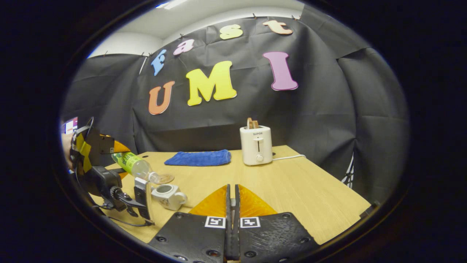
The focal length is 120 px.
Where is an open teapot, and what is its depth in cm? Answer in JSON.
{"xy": [168, 195], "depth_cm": 18.2}
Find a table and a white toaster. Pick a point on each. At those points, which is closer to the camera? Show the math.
Table: at (310, 197), depth ≈ 19.5 cm
White toaster: at (255, 144), depth ≈ 44.2 cm
Comparison: 19.5 < 44.2
Closer: table
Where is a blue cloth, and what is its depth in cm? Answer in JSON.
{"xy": [199, 158], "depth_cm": 56.9}
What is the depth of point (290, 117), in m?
0.599
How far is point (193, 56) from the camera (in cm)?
70.0
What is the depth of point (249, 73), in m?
0.613
